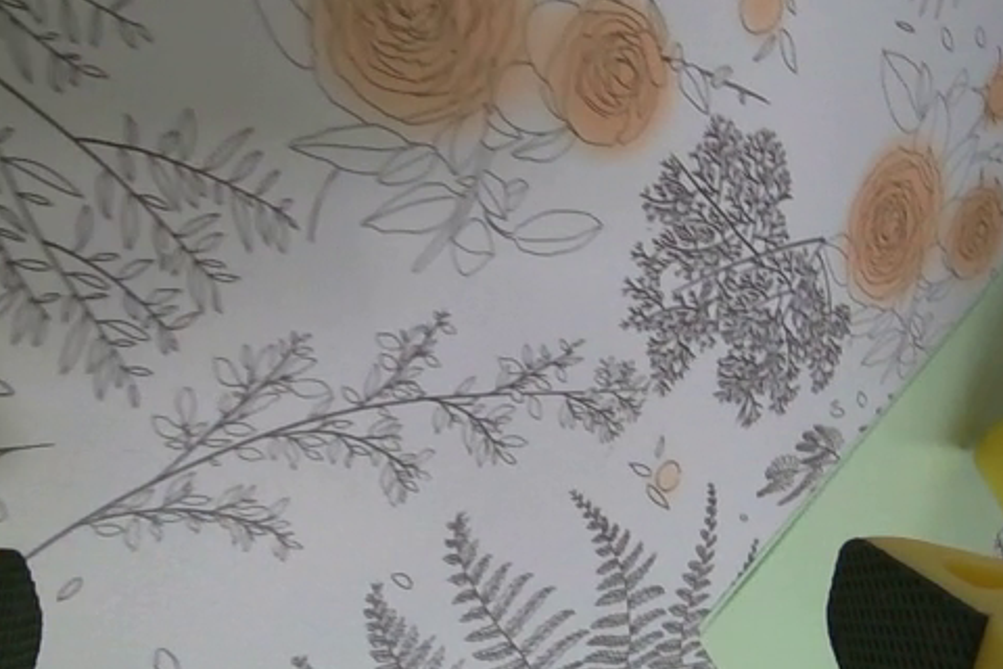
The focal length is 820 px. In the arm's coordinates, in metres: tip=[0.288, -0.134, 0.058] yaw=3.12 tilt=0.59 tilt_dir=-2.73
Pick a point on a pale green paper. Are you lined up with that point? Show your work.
Pale green paper: pixel (912, 483)
Where the gripper would land: (282, 446)
Gap right in the image ≈ 0.194 m
Gap up in the image ≈ -0.060 m
Image right, in the arm's axes = (cos(yaw), sin(yaw)) = (cos(3.12), sin(3.12)) = (-1.000, 0.022)
Image up, in the arm's axes = (-sin(yaw), cos(yaw)) = (-0.022, -1.000)
Move = gap right × image right + gap up × image up = 0.194 × (-1.000, 0.022) + (-0.060) × (-0.022, -1.000) = (-0.193, 0.064) m
New position = tip + move = (0.288, -0.134) + (-0.193, 0.064) = (0.095, -0.070) m
Length of the move = √((-0.193)² + 0.064²) = 0.203 m
Lined up (within 0.02 m)? 0.203 ≥ 0.02, so no
